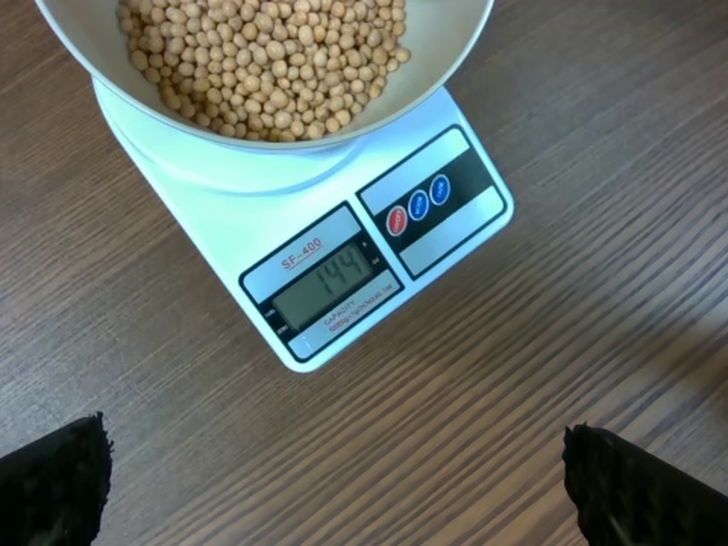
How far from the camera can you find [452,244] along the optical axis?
0.266 m

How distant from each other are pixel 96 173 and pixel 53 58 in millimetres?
63

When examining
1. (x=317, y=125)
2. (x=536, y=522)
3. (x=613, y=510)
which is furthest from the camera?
(x=536, y=522)

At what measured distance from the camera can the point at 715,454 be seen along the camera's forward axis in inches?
12.11

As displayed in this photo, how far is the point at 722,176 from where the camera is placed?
0.314 metres

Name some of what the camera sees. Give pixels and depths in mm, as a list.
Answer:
- scale (317, 228): 247 mm
- bowl (460, 43): 191 mm

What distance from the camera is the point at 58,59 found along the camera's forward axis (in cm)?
24.8

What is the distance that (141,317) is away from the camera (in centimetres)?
25.1

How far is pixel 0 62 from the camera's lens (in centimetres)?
24.3

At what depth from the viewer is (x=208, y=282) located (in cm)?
25.8

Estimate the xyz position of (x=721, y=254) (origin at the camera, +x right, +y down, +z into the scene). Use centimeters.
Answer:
(22.3, -1.2, 31.2)

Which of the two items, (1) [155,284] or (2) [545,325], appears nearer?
(1) [155,284]

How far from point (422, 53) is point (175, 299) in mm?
171

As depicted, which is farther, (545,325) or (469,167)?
(545,325)

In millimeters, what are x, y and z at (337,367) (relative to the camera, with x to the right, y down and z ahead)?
(-15, 52, 269)

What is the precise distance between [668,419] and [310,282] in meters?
0.235

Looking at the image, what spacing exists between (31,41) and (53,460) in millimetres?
256

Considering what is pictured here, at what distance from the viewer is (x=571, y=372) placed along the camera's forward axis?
29.3cm
